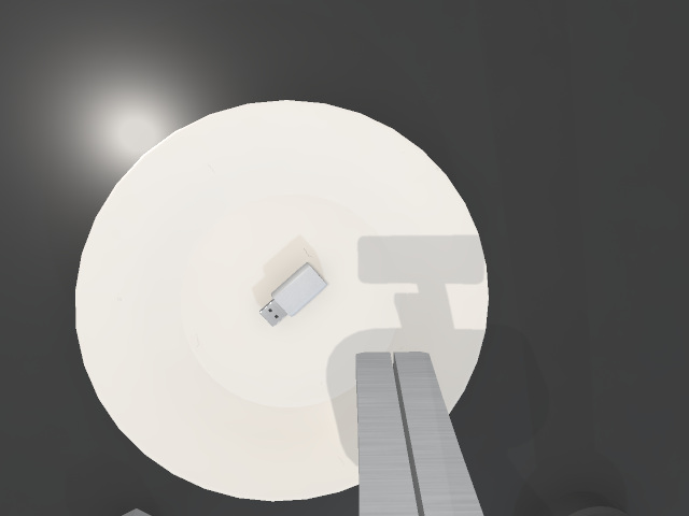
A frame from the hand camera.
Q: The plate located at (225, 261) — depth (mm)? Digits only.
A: 273
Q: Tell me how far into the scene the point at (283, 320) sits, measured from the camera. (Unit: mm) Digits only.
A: 284
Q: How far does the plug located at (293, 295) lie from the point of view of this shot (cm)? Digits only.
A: 27.4
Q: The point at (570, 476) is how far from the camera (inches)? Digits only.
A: 13.4
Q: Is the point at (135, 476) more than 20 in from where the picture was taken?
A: Nope
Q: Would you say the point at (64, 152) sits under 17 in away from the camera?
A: Yep
